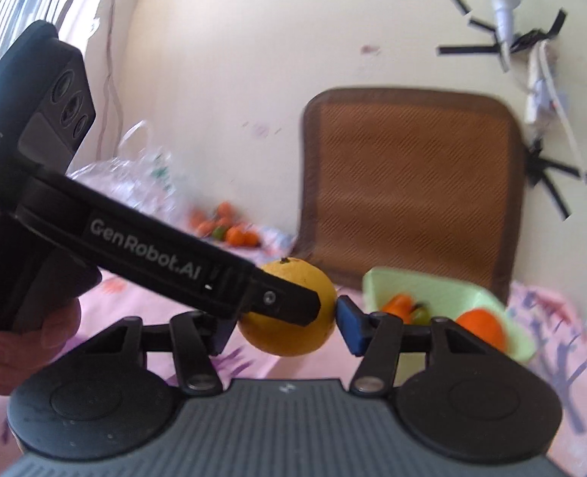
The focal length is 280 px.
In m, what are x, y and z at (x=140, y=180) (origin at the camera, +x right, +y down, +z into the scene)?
(-0.317, -0.121, 0.519)

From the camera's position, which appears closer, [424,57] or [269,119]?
[424,57]

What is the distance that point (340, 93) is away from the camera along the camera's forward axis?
436 millimetres

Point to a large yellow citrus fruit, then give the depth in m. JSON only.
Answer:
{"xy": [291, 341], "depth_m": 0.125}

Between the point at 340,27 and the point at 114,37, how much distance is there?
2.360 feet

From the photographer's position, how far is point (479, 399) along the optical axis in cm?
4.4

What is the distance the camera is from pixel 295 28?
444 millimetres

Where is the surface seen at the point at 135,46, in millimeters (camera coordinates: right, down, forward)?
(-484, -592, 619)

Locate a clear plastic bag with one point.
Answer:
(139, 180)

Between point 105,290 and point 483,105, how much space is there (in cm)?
58.8

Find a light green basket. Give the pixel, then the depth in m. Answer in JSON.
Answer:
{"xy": [443, 290], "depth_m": 0.327}

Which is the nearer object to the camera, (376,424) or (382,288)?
(376,424)

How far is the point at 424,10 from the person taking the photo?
33.7 cm

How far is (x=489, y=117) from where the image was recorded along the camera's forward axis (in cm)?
33.3

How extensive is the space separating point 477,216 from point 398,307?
0.217 meters

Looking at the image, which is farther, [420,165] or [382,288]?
[420,165]

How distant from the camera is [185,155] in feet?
2.020

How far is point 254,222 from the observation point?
0.577m

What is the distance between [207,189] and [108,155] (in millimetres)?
445

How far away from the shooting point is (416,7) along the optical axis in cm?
34.1
